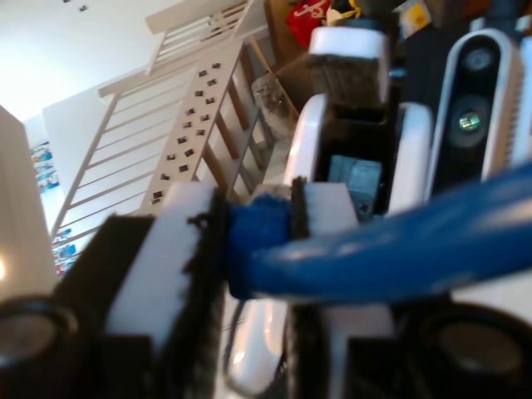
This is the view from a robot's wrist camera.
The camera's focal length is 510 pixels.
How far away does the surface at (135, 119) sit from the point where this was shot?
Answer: about 4.38 meters
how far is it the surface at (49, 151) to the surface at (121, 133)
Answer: about 0.62 meters
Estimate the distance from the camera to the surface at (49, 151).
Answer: about 4.34 meters
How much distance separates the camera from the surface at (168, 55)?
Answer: about 4.46 meters
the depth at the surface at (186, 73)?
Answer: about 4.58 meters
